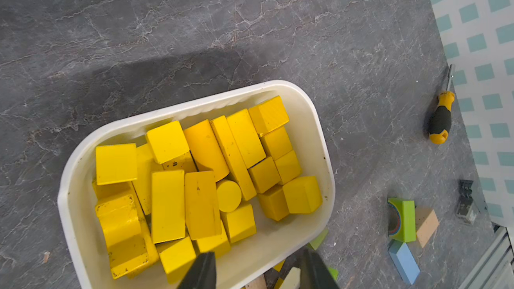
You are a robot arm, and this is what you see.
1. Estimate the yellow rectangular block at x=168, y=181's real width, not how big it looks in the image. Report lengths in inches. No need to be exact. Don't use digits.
one inch
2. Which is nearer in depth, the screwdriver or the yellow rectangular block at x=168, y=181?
the yellow rectangular block
